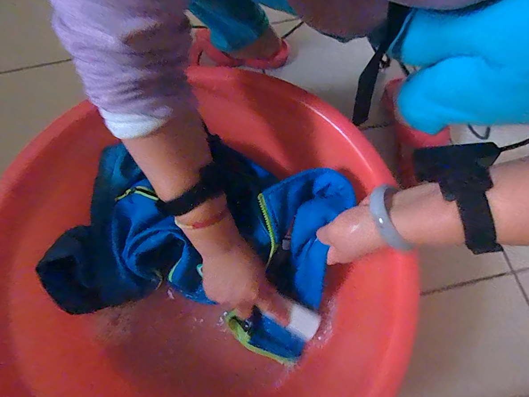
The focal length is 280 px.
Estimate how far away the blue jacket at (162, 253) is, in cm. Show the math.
Edge pixels: (65, 232), (321, 306)
Physical span ~ 36.7 cm
Span in pixels = sqrt((321 - 65)**2 + (306 - 232)**2) = 266 px
Depth = focal length * physical span / span in pixels = 280 * 36.7 / 266 = 38.6 cm
